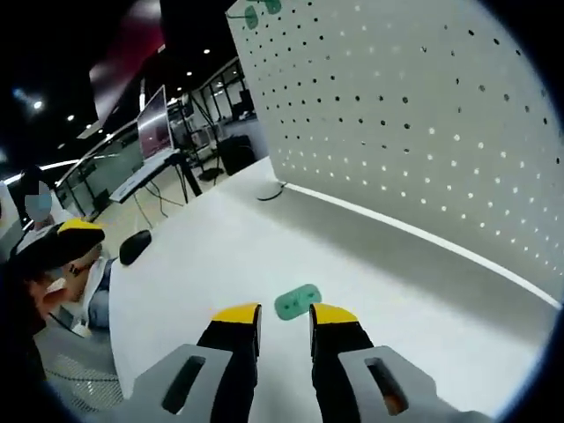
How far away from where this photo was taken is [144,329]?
0.162 m

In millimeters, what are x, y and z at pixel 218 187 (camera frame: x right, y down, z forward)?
(-170, -78, 447)

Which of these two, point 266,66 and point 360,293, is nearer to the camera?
point 360,293

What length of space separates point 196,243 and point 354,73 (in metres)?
0.321

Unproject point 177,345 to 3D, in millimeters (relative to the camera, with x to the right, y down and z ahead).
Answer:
(-119, 140, 144)

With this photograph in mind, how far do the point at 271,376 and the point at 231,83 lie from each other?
549.3cm

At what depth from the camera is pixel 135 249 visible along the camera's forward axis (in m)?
0.293

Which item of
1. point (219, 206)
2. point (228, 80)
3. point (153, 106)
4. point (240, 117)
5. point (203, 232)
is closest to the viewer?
point (203, 232)

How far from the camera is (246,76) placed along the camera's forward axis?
0.778ft

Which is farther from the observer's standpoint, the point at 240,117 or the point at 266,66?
the point at 240,117

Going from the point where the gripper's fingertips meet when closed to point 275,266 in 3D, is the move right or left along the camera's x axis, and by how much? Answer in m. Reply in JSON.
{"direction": "left", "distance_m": 0.023}

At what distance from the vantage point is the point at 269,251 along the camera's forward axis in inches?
9.13

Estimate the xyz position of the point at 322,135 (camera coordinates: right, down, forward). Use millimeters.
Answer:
(48, -105, 217)

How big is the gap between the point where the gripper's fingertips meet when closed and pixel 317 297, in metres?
0.044

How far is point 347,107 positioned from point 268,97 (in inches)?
5.27

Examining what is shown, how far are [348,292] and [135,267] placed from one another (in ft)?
1.226

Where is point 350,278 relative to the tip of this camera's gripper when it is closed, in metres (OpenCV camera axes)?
(0.054, 0.005, 0.046)

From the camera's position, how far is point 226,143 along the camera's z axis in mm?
2322

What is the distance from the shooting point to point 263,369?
119mm

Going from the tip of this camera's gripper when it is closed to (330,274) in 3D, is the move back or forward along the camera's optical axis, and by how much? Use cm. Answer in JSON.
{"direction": "forward", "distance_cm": 5.6}

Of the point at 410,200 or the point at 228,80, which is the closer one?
the point at 410,200

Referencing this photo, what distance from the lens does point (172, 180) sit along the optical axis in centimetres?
352.1

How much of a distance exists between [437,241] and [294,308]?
0.182m

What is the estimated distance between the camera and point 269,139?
0.304 m

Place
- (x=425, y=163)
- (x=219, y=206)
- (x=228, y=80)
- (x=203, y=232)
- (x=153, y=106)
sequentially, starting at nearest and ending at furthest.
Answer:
1. (x=425, y=163)
2. (x=203, y=232)
3. (x=219, y=206)
4. (x=153, y=106)
5. (x=228, y=80)

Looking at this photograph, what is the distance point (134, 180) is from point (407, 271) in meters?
0.719

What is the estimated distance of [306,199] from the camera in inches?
11.87
